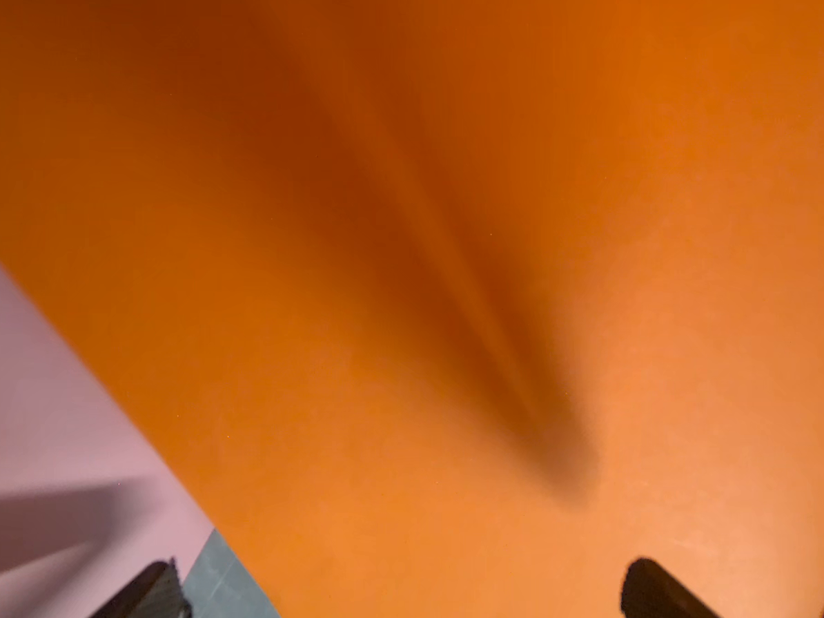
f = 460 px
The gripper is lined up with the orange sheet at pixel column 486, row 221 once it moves one centimetre to the right and seven centimetres up.
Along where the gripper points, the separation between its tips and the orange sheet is two centimetres.
